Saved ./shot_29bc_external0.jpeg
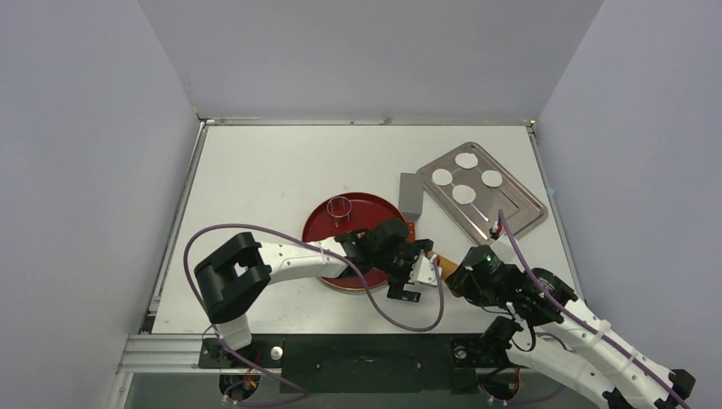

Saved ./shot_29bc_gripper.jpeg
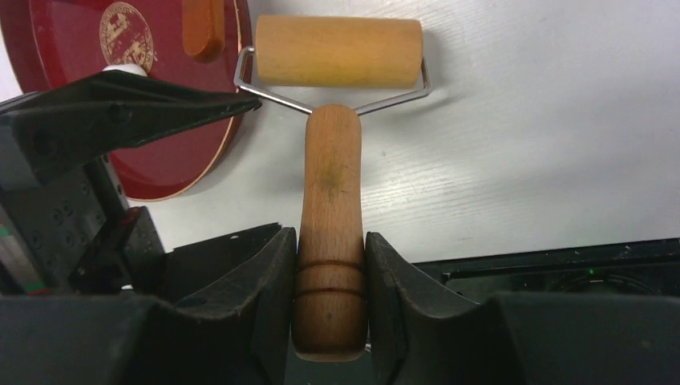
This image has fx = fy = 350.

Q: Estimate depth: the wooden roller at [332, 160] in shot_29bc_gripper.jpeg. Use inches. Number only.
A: 6.1
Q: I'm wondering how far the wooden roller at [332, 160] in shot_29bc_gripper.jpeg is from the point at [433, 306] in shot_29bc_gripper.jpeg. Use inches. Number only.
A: 3.8
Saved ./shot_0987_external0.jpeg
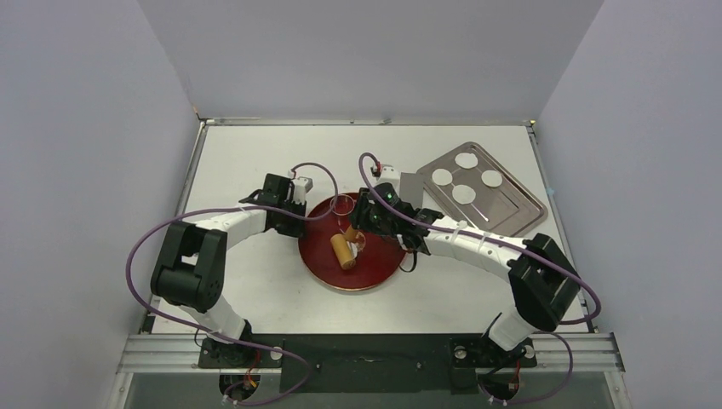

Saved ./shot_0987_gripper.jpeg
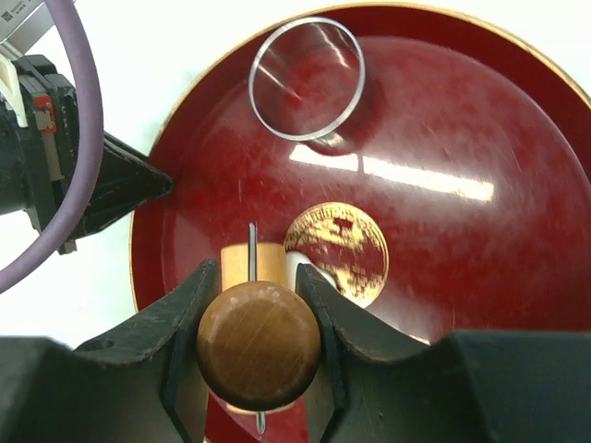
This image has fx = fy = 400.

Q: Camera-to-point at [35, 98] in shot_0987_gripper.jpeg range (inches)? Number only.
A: 7.2
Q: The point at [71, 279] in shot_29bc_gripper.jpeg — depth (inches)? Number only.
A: 5.4
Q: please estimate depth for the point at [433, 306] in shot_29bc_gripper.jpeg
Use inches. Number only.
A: 2.7
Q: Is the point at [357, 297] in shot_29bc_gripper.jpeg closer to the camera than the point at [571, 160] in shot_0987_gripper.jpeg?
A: yes
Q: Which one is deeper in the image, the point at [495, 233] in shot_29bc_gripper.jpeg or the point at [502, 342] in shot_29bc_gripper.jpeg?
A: point at [495, 233] in shot_29bc_gripper.jpeg
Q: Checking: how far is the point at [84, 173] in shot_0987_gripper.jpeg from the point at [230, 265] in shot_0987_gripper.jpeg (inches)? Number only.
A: 3.8
